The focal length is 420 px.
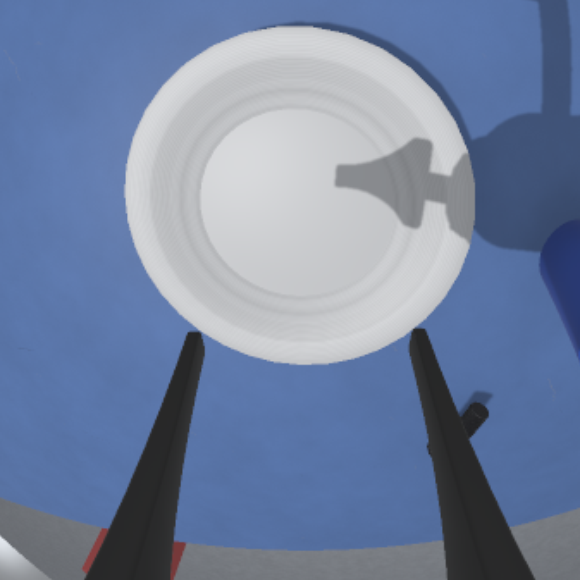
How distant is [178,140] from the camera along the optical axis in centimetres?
20.1

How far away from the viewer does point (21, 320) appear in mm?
304

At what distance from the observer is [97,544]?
1.358 meters

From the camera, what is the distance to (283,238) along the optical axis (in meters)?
0.227

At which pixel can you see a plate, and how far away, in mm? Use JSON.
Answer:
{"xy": [300, 195], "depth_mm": 214}

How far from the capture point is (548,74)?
0.165 m

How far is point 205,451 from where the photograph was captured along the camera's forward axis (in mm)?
339

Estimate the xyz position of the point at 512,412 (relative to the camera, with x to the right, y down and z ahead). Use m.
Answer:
(0.164, 0.096, 0.274)

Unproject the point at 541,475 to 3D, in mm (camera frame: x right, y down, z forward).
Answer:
(226, 179, 310)

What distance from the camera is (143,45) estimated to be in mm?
188

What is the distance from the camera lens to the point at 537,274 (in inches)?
8.64
